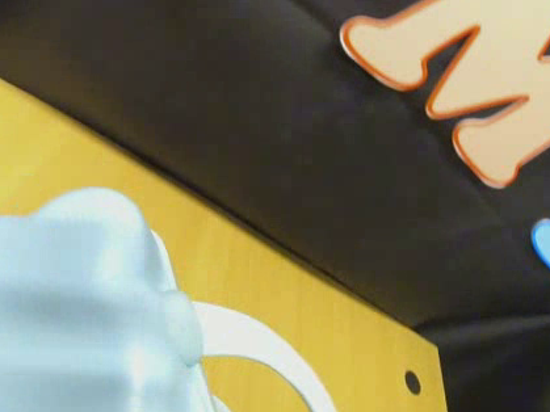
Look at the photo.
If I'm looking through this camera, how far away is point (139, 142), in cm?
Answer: roughly 52.2 cm
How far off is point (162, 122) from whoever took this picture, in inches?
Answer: roughly 19.6 in
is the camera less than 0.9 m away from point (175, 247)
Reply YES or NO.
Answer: YES
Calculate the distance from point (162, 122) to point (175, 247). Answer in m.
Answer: roughly 0.176 m
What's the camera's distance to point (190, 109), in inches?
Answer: roughly 18.9 in
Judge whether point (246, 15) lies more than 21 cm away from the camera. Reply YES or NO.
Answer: YES
